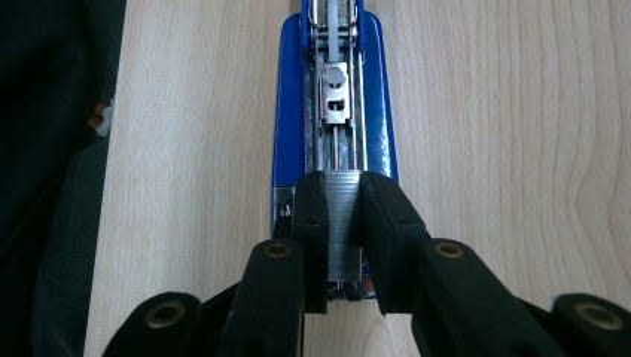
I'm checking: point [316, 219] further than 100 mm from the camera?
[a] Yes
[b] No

[b] No

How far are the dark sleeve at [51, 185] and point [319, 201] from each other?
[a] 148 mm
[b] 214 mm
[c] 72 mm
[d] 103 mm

[b] 214 mm

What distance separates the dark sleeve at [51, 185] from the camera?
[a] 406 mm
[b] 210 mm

[b] 210 mm

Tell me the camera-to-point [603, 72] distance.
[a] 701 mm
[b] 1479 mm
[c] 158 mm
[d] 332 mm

[c] 158 mm

